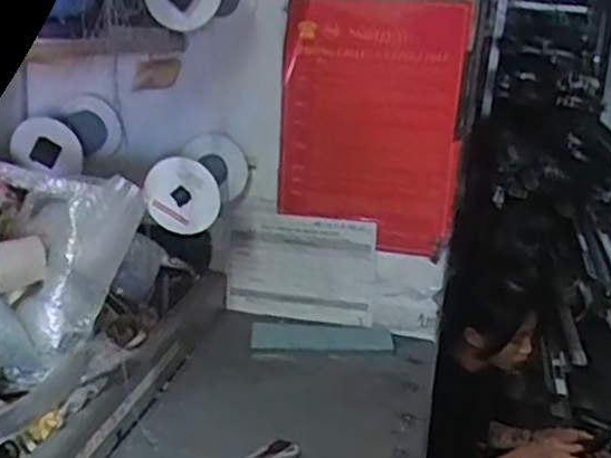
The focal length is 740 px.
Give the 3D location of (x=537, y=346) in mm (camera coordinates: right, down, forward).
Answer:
(640, 325, 2082)

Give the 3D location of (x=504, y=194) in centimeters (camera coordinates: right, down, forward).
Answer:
(44.9, -7.7, 170.3)

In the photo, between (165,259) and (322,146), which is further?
(165,259)

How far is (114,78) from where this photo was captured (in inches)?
49.15

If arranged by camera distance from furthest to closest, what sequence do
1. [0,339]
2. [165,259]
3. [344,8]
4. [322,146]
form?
[165,259] > [322,146] > [344,8] > [0,339]

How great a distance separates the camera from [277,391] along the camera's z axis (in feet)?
3.853

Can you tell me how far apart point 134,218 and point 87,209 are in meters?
0.114

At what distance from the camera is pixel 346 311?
1.365 m

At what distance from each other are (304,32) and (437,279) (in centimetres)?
48.0

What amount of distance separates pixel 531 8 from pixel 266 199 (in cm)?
68.4

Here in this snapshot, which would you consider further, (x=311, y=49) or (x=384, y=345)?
(x=384, y=345)

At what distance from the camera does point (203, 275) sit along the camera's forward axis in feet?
4.545

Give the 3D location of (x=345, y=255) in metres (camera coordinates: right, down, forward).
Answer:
(0.071, 0.046, 1.313)

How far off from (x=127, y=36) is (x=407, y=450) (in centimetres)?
71.3

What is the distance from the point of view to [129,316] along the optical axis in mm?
1128

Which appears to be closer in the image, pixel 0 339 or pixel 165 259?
pixel 0 339

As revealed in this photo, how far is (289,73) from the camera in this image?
3.879ft

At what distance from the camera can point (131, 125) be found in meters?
1.286

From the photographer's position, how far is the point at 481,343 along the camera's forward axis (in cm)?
160.8

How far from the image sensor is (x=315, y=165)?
1254 millimetres

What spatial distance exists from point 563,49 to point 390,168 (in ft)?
1.974

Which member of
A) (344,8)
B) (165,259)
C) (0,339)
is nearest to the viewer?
(0,339)

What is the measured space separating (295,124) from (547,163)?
69.9cm
